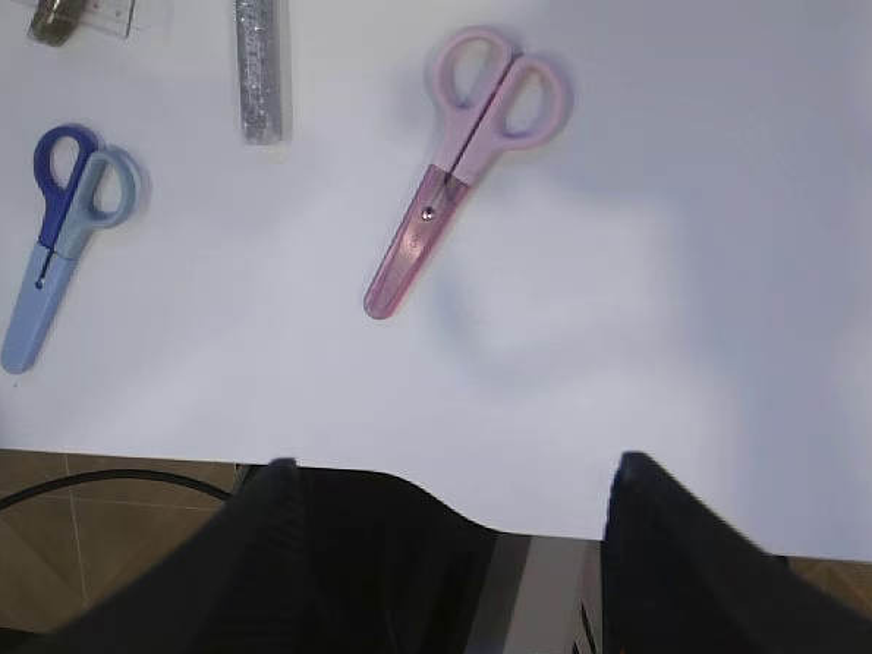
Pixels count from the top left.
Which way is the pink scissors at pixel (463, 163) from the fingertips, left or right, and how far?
0.8 cm right
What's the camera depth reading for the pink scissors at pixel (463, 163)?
28.2 cm
